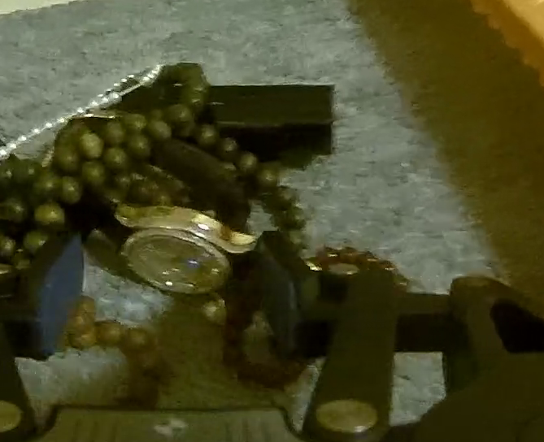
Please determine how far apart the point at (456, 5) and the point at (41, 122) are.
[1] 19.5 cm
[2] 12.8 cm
1

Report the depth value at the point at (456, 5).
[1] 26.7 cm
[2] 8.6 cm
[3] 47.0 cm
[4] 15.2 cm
1

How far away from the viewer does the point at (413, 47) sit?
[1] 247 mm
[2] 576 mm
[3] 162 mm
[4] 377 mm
1

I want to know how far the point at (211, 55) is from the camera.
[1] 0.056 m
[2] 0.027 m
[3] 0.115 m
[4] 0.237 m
4

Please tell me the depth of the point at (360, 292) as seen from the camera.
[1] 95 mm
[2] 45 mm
1

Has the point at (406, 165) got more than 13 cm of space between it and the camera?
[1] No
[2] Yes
2

